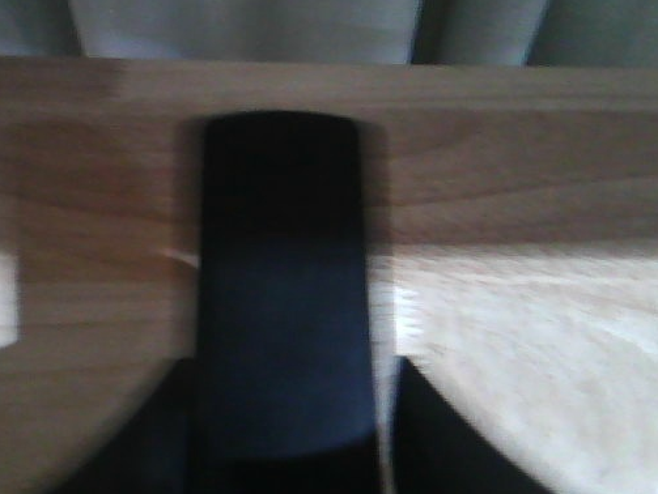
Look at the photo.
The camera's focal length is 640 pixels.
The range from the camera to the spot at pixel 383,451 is 105 mm.
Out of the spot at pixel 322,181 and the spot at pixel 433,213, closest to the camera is the spot at pixel 322,181.
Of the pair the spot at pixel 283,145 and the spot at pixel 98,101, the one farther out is the spot at pixel 98,101.
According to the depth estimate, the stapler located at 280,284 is 116 mm from the camera.
